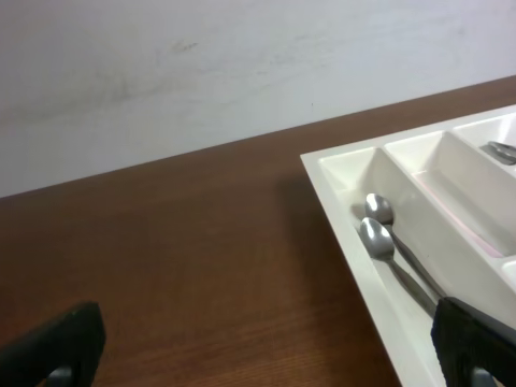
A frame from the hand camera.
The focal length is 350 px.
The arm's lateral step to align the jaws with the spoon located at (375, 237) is 10 cm right.
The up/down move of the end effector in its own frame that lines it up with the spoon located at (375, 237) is 11 cm down.
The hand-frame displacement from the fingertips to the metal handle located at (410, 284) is 12 cm right, 13 cm down and 16 cm forward.
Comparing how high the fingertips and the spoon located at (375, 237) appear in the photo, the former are lower.
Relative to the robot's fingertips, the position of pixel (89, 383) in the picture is lower.
